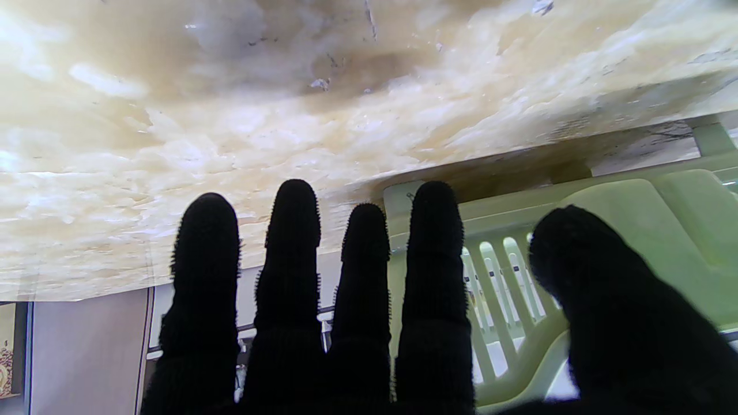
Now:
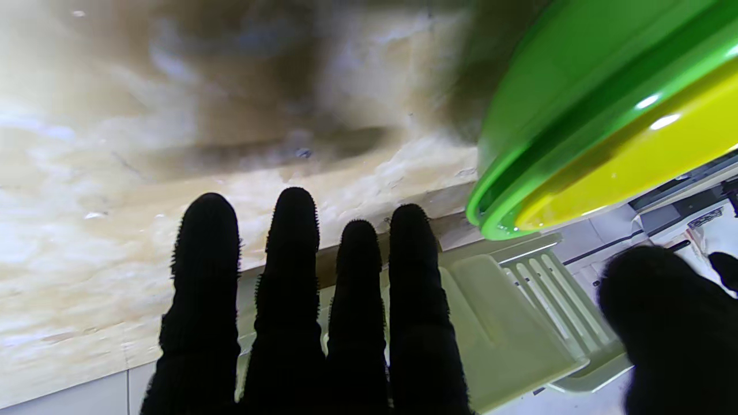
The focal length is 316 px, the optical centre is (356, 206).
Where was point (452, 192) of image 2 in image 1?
[667, 90]
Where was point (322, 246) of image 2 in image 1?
[481, 154]
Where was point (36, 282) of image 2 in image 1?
[248, 159]
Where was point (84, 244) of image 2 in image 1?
[296, 120]
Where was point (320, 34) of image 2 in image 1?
out of view
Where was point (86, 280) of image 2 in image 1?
[282, 163]
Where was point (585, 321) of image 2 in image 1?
out of view
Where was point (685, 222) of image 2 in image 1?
out of view
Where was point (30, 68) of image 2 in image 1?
out of view
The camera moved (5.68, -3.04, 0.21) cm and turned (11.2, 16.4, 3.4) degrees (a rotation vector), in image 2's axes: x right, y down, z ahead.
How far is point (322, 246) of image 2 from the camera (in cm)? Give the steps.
In image 1: (481, 154)
Lens distortion: small
Without the rotation = (481, 154) rotated by (-11.2, -16.4, -3.4) degrees = (382, 214)
Disparity in x = 382 - 322 = 60 px
Pixels from centre = 382 - 356 = 26 px
Depth = (focal length * move right - pixels from centre * move ahead) / disparity = (316 * 5.68 - 26 * 0.21) / 60 = (1794.88 - 5.46) / 60 = 1789.42 / 60 = 29.8 cm
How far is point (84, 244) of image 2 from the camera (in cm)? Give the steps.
In image 1: (296, 120)
Lens distortion: small
Without the rotation = (296, 120) rotated by (-11.2, -16.4, -3.4) degrees = (194, 185)
Disparity in x = 194 - 84 = 110 px
Pixels from centre = 194 - 356 = -162 px
Depth = (focal length * move right - pixels from centre * move ahead) / disparity = (316 * 5.68 - (-162) * 0.21) / 110 = (1794.88 - (-34.02)) / 110 = 1828.9 / 110 = 16.6 cm
